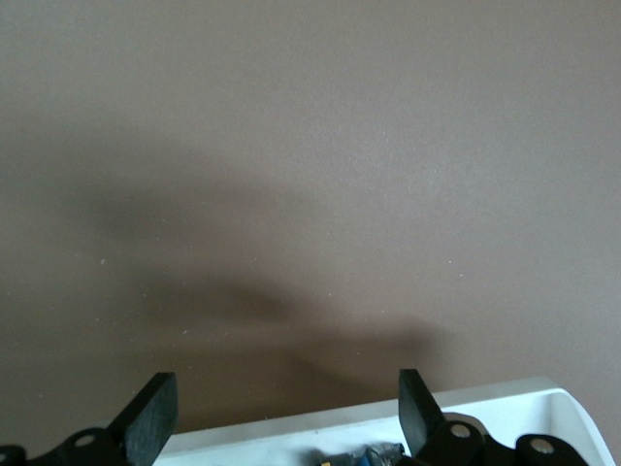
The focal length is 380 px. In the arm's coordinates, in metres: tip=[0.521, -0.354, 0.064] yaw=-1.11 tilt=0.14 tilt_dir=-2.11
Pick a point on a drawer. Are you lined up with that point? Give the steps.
Drawer: at (388, 427)
Spot straight below the gripper: (288, 315)
Gap right in the image ≈ 0.043 m
Gap up in the image ≈ -0.025 m
Image right, in the arm's axes = (cos(yaw), sin(yaw)) = (cos(-1.11), sin(-1.11)) = (0.445, -0.896)
Image up, in the arm's axes = (-sin(yaw), cos(yaw)) = (0.896, 0.445)
Move = gap right * image right + gap up * image up = 0.043 * (0.445, -0.896) + (-0.025) * (0.896, 0.445) = (-0.003, -0.050) m
Target = tip + move = (0.521, -0.354) + (-0.003, -0.050) = (0.518, -0.404) m
Distance to move = sqrt((-0.003)^2 + (-0.050)^2) = 0.050 m
Lined up (within 0.02 m)? 0.050 >= 0.02, so no
